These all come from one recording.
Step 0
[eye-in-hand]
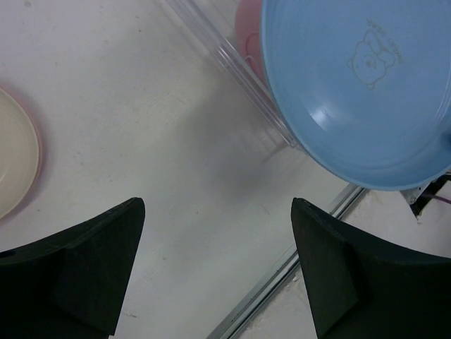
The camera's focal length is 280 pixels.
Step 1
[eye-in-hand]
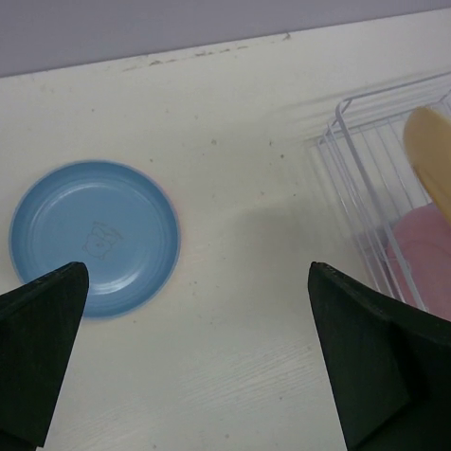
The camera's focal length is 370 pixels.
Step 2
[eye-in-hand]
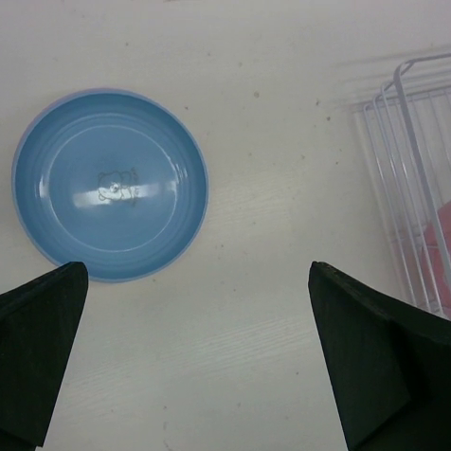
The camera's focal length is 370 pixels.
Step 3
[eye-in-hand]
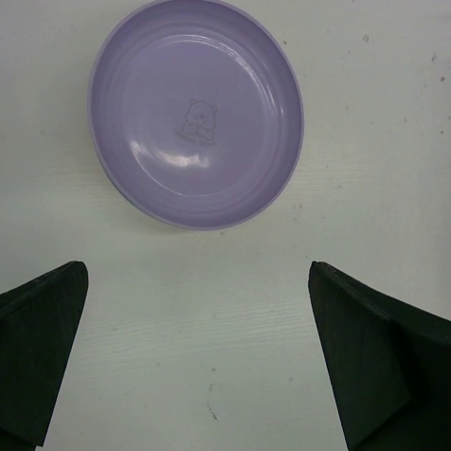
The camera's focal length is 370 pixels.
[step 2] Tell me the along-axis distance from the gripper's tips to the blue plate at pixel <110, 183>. Looks like 224 mm.
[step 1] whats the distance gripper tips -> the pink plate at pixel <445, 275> I'd put it at 386 mm.
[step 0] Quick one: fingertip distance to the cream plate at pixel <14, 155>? My estimate: 349 mm.
